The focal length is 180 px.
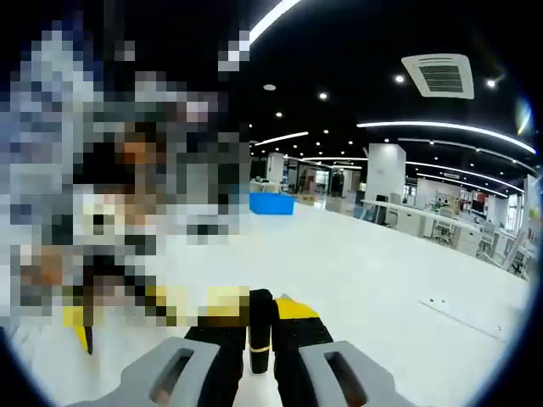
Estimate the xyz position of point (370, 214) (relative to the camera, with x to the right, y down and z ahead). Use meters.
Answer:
(2.716, 0.032, 3.911)

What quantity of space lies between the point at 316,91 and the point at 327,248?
3.31 m

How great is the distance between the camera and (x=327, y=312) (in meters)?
0.22

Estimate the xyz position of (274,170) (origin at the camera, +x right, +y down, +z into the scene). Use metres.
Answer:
(0.351, -1.214, 4.969)

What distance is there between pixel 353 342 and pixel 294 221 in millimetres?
628

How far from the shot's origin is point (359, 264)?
37.0 centimetres

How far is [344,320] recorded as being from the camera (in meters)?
0.20

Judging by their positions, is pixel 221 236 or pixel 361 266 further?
pixel 221 236

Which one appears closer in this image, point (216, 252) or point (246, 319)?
point (246, 319)

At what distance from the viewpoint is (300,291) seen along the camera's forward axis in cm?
27.2

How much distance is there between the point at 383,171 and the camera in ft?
13.88

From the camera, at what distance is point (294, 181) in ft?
16.63

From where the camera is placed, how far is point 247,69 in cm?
219.0

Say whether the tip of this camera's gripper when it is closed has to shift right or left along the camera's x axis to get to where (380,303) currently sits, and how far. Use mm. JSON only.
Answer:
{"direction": "right", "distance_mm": 184}

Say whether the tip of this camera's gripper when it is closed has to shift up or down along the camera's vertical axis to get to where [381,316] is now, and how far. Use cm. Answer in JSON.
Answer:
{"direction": "down", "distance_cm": 9.9}

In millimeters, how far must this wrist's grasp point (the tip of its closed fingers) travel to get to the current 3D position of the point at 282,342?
70

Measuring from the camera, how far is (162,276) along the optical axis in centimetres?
26.3

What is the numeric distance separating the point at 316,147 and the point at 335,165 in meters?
0.78

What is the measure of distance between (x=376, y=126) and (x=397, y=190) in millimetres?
1927

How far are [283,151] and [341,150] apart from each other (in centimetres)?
180.3

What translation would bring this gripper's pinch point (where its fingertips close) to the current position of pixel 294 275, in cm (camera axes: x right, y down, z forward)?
(5.1, 6.2, 19.6)

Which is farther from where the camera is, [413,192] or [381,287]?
[413,192]

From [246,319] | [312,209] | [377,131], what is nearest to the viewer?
[246,319]

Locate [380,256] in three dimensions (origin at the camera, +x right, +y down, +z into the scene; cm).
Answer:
(33.4, 12.1, 41.6)

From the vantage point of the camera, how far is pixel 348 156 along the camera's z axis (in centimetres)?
488.3

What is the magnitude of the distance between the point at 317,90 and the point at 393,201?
11.367ft

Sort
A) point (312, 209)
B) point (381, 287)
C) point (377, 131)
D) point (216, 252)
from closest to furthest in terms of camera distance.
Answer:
point (381, 287) → point (216, 252) → point (312, 209) → point (377, 131)
